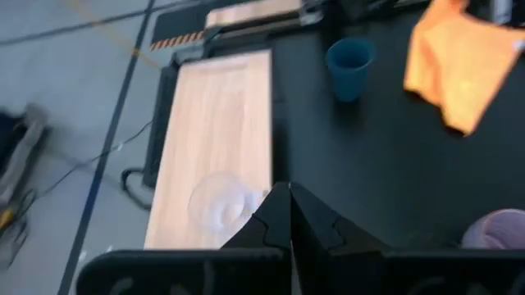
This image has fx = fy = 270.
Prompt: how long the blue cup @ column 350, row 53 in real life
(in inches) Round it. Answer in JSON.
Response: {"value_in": 5}

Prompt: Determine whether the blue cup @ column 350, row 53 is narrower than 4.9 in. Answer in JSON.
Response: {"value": true}

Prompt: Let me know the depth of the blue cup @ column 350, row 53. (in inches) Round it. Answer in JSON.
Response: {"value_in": 22}

